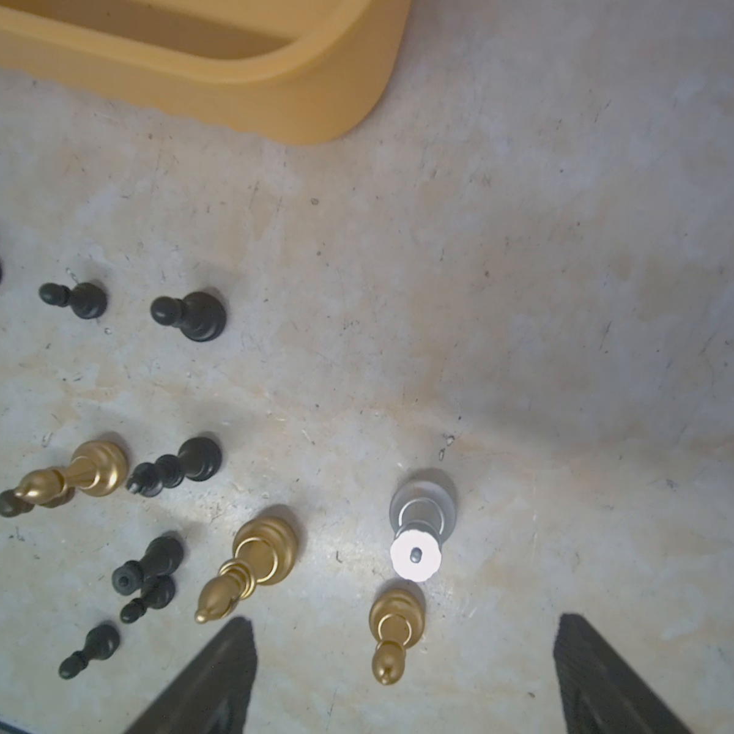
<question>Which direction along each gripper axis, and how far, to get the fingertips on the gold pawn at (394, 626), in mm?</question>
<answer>7 millimetres left, 84 millimetres down, 56 millimetres forward</answer>
